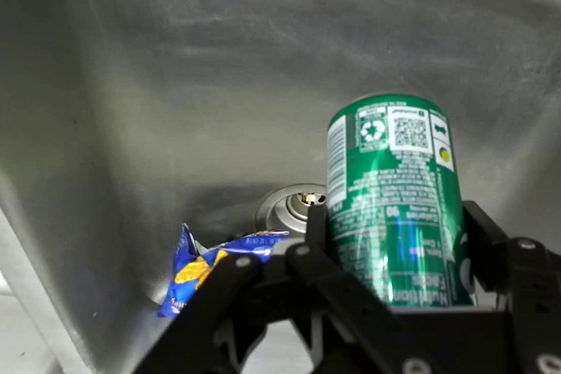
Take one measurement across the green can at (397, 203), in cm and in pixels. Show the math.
Real size: about 5.2 cm
Endpoints: (328, 213), (460, 195)
Size in the image = sqrt((460 - 328)^2 + (213 - 195)^2) = 133 px
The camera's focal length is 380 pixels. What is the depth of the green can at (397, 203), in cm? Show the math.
Depth = focal length * real size / size in the image = 380 * 5.2 / 133 = 14.9 cm
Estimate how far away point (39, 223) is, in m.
0.237
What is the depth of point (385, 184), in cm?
14.1
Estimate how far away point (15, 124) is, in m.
0.202
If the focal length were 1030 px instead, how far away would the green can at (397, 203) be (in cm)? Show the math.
Depth = focal length * real size / size in the image = 1030 * 5.2 / 133 = 40.3 cm
